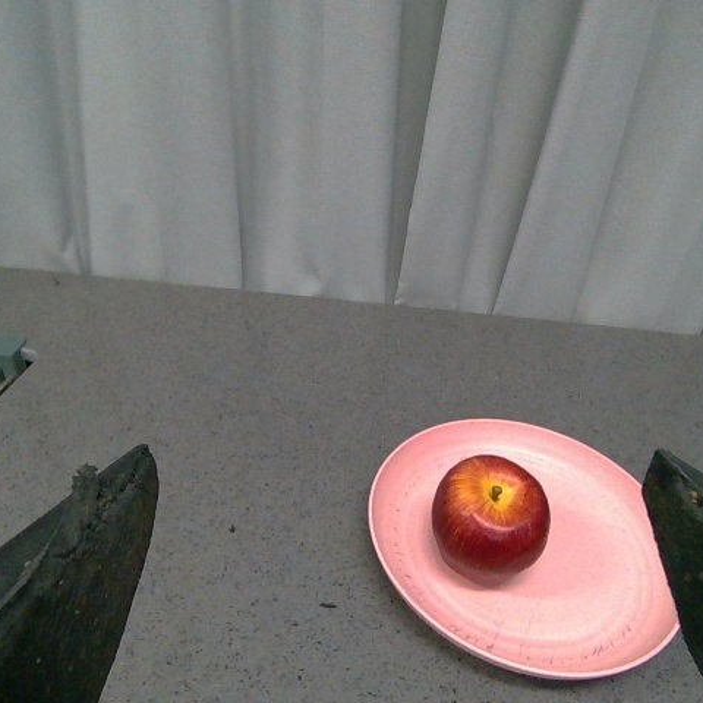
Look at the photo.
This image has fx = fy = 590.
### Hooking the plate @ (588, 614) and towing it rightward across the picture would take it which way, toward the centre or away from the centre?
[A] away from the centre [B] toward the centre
[A]

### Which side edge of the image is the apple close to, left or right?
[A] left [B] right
[B]

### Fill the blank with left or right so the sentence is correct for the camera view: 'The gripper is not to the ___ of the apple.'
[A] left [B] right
[B]

